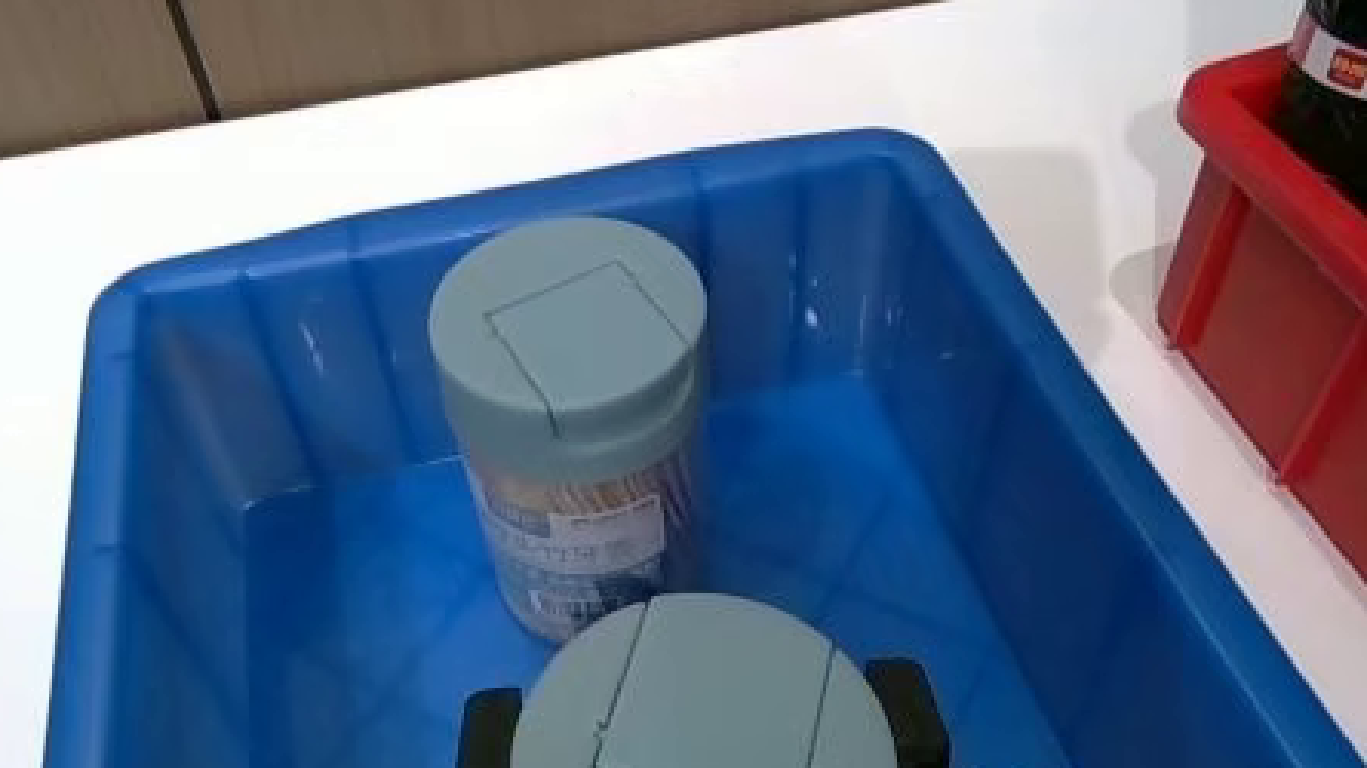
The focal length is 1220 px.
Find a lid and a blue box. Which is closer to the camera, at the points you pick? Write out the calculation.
Lid: at (563, 321), depth ≈ 20.6 cm
Blue box: at (284, 619), depth ≈ 26.0 cm
Comparison: 20.6 < 26.0
Answer: lid
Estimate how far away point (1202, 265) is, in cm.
29.0
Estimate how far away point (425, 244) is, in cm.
24.8
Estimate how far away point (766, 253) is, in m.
0.272
